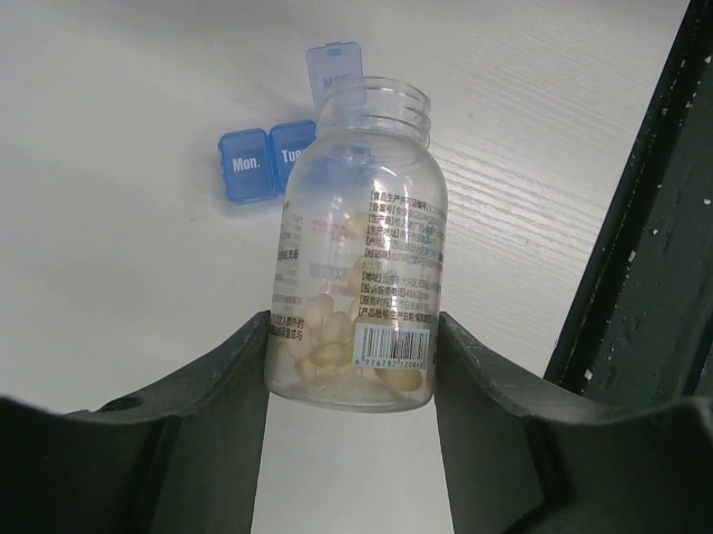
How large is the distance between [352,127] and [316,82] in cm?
12.6

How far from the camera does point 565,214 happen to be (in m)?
0.27

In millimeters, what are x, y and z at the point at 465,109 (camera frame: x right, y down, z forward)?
(65, -100, 270)

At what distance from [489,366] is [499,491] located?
0.092 feet

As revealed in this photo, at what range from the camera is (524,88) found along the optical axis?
271 mm

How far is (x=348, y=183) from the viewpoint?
0.395ft

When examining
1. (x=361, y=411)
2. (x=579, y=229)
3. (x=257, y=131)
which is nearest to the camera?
(x=361, y=411)

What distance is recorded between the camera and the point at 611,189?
26.8 centimetres

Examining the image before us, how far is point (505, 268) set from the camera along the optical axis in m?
0.26

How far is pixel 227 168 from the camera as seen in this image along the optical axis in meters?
0.24

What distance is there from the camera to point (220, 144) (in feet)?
0.80

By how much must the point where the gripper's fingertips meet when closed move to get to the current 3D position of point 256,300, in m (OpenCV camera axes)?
(-0.060, 0.000, 0.110)

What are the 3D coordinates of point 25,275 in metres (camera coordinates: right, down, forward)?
(-0.201, 0.003, 0.258)

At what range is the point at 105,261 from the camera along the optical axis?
0.26 metres

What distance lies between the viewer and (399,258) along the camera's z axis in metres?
0.12

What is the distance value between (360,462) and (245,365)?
17.3cm

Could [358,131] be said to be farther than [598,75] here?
No

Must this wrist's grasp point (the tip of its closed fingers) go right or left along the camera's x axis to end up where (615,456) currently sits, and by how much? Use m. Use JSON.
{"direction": "right", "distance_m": 0.028}

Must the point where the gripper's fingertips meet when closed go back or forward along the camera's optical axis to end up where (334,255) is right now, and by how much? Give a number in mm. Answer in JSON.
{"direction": "back", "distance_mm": 32}

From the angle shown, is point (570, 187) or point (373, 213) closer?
point (373, 213)

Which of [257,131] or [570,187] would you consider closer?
[257,131]

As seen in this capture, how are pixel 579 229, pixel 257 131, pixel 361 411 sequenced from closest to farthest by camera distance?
pixel 361 411 < pixel 257 131 < pixel 579 229

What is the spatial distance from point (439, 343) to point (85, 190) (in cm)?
24.4

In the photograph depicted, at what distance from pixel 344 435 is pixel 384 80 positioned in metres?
0.20

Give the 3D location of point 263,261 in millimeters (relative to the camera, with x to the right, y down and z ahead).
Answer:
(-58, -5, 261)

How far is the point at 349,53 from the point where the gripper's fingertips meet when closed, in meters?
0.14

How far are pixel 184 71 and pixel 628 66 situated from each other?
280 mm
